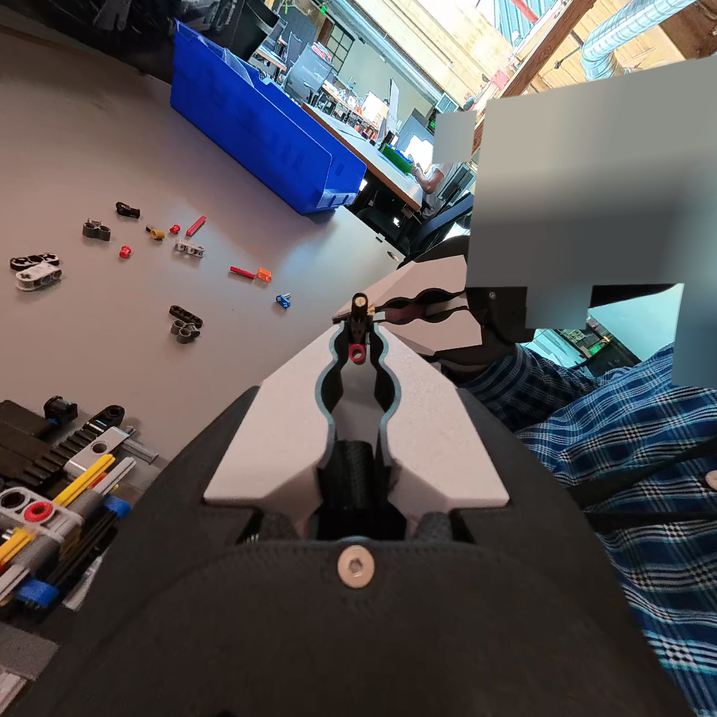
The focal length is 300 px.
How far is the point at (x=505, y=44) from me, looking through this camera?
~14.9 ft
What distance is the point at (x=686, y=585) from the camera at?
~0.5 ft
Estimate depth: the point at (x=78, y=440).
~0.4 ft
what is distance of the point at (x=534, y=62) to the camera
~9.7 ft
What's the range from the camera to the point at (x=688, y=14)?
~8.8 ft
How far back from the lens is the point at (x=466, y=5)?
~14.6 ft
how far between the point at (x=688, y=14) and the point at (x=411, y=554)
~16.5 ft
